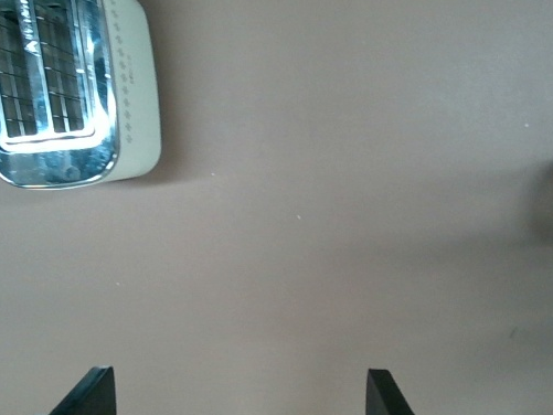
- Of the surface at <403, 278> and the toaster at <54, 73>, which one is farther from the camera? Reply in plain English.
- Comparing how far the toaster at <54, 73> and the surface at <403, 278> are from the camera, the farther is the surface at <403, 278>.
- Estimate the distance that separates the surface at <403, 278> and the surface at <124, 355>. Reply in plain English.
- As the crow flies, the surface at <403, 278> to the surface at <124, 355> is 454 mm.
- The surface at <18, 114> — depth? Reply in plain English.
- The surface at <18, 114> sits 470 mm from the camera.
